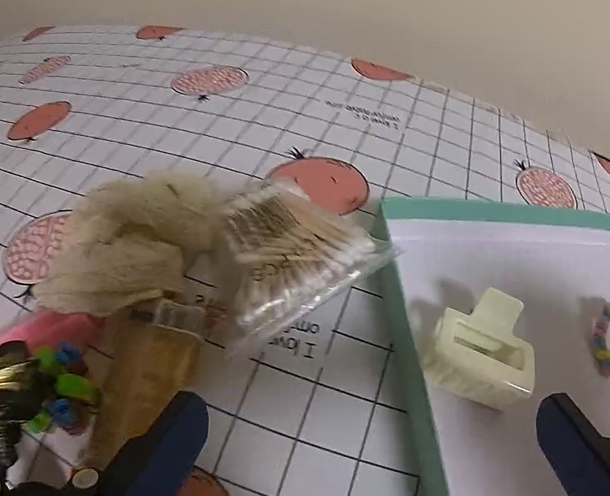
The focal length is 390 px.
The image puts the spot at pixel (306, 116) at a depth of 0.31 m.
In the depth comparison of the spot at pixel (216, 137) and the spot at pixel (599, 156), the closer one is the spot at pixel (216, 137).
A straight line from the spot at pixel (307, 118) to the spot at pixel (373, 339) would be 0.20 m long.
